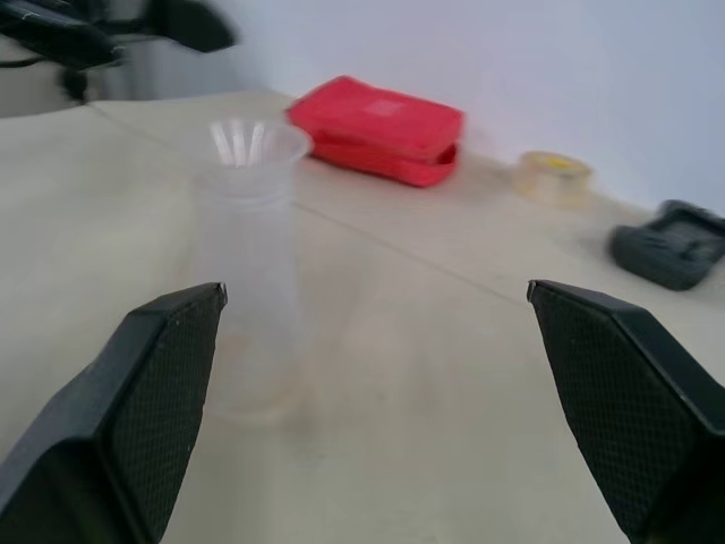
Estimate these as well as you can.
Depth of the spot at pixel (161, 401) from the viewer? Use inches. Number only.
3
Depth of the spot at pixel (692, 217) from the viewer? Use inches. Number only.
20
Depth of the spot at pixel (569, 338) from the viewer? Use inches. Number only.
3
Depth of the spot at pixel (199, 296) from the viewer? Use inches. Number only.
3
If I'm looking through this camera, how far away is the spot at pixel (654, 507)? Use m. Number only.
0.06
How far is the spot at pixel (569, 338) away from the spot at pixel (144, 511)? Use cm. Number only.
8
